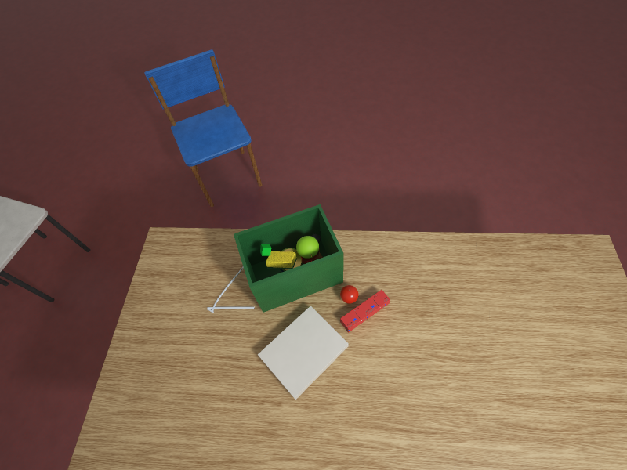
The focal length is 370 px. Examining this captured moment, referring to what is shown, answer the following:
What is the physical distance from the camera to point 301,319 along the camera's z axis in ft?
3.956

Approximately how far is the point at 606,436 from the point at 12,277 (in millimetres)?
2715

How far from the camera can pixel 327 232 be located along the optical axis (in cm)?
119.4

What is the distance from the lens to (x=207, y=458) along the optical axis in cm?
105.1

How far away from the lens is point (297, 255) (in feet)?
4.060

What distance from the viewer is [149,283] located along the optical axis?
135.1cm

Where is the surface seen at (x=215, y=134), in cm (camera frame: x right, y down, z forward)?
(-63.8, -65.4, 237.8)

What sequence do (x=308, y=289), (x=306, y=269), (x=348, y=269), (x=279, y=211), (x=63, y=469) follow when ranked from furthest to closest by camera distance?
(x=279, y=211) → (x=63, y=469) → (x=348, y=269) → (x=308, y=289) → (x=306, y=269)

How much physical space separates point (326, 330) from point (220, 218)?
1.630 metres

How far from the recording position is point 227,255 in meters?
1.392

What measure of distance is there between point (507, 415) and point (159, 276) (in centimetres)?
123.2

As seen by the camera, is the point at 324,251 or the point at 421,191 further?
the point at 421,191

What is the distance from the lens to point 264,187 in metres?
2.714

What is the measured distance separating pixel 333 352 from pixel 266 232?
443 millimetres

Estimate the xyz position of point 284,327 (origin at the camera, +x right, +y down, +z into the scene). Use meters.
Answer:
(-0.096, 0.311, 1.235)

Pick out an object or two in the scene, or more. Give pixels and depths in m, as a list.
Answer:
- sponge [281,260]: 1.160 m
- box [303,351]: 1.152 m

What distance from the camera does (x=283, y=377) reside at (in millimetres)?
1116

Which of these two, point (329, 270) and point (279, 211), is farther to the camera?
point (279, 211)
